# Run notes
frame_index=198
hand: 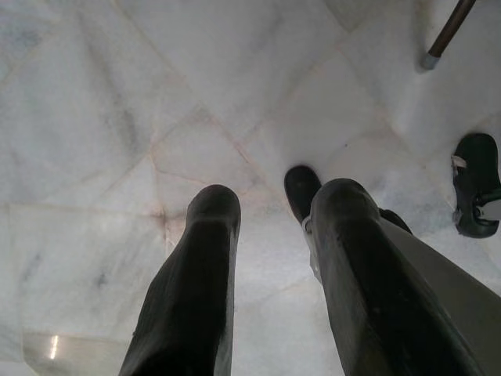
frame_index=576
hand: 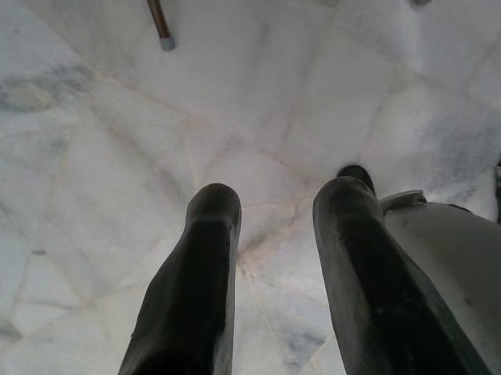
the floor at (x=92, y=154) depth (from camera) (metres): 0.66
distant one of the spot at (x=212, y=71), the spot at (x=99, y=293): spot at (x=99, y=293)
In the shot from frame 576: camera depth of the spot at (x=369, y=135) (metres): 0.58
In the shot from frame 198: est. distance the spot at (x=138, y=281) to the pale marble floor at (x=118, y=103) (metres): 0.36
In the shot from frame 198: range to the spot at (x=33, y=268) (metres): 0.69
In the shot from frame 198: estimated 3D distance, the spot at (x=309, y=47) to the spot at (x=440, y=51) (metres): 0.21
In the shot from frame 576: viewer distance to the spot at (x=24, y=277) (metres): 0.73
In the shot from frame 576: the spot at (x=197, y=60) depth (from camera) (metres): 0.60
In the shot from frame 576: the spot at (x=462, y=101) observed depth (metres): 0.55
